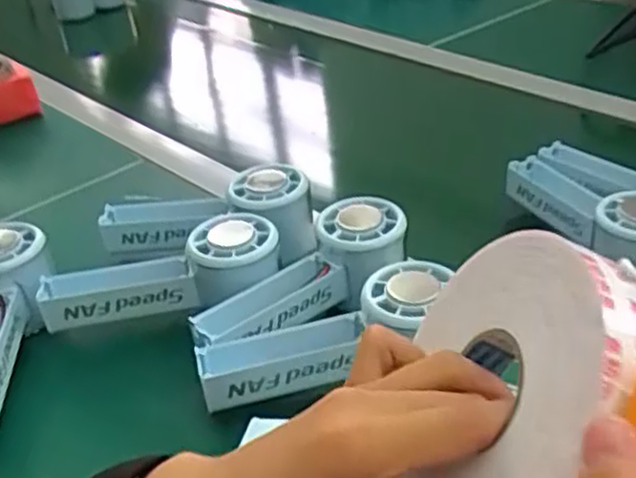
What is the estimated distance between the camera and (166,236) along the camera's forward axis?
0.541 meters

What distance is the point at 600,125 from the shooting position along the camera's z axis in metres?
0.750

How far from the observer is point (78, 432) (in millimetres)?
426

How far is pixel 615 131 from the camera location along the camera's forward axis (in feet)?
2.425

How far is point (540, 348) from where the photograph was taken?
0.770ft

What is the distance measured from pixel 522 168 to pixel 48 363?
0.369 metres

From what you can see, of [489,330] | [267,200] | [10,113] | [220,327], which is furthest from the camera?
[10,113]

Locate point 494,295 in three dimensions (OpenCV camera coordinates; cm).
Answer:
(6.3, 2.0, 26.7)

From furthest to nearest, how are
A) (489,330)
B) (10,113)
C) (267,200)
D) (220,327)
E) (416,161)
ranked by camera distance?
(416,161), (10,113), (267,200), (220,327), (489,330)

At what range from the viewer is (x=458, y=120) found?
0.900m

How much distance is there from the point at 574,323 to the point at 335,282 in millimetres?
256

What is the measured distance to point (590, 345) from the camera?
0.698 feet

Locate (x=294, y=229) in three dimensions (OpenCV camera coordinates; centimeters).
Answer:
(-1.7, -0.7, 53.9)

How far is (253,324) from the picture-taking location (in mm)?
438

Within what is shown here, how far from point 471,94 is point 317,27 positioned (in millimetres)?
270

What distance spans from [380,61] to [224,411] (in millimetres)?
616

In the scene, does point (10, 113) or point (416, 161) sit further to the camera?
point (416, 161)

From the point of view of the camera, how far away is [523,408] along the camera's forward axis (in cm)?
23.1

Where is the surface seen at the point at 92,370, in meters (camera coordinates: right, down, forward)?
(-0.141, 0.083, 0.471)

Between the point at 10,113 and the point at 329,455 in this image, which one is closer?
the point at 329,455

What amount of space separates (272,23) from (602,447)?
981 millimetres

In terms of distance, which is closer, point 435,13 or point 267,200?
point 267,200

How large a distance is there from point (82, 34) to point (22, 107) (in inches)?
14.92
